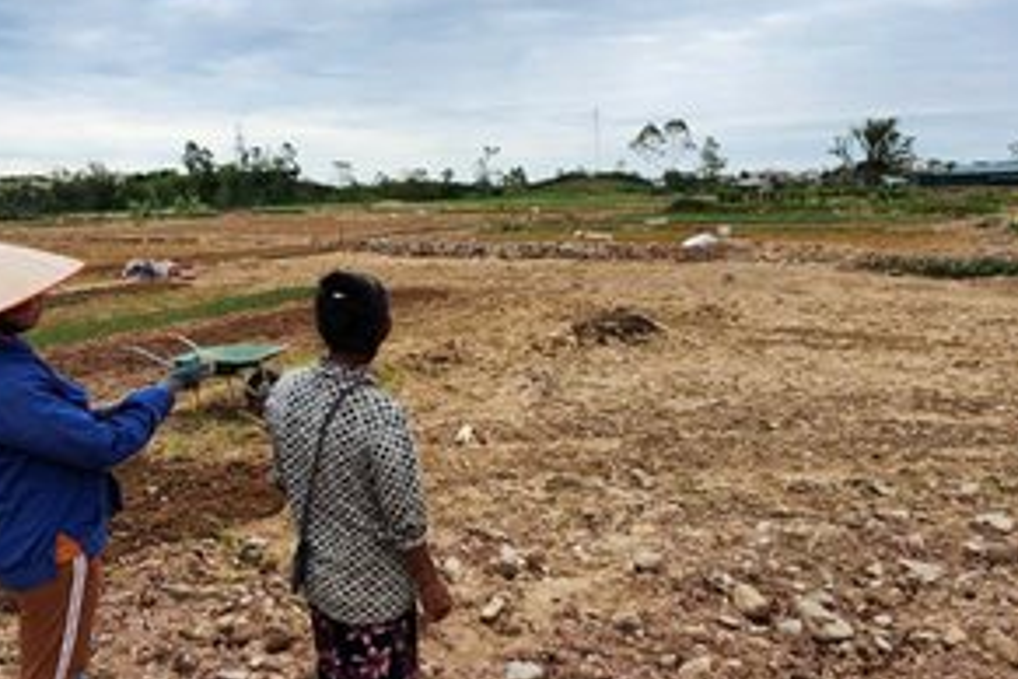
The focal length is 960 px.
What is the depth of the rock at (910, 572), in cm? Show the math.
Opposite edges: (868, 570), (943, 575)
Physical size ~ 35.8 cm
Size in the image = sqrt((943 - 868)**2 + (575 - 570)**2) = 75 px
Depth = focal length * physical size / size in the image = 960 * 35.8 / 75 = 458.2 cm
